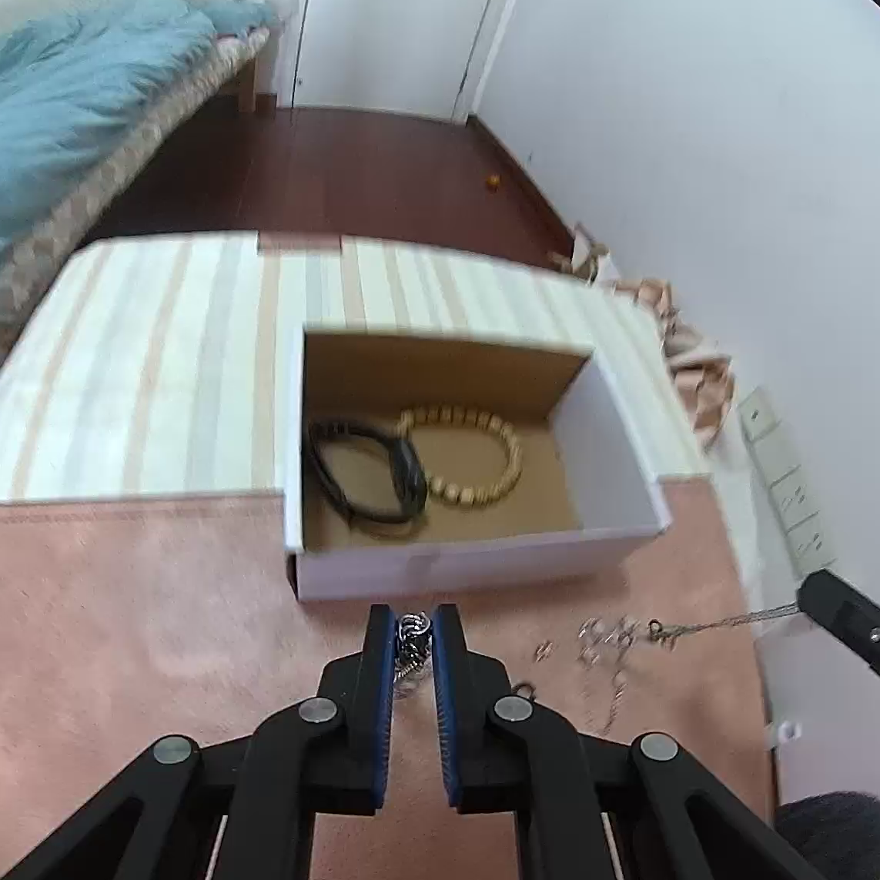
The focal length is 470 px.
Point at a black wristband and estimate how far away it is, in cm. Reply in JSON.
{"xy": [408, 476], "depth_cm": 24.0}
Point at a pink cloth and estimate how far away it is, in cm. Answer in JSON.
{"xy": [79, 633], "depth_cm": 19.3}
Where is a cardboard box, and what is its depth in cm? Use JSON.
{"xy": [588, 501], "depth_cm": 27.8}
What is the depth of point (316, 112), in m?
1.622
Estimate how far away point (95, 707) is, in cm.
17.9
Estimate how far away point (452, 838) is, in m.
0.188
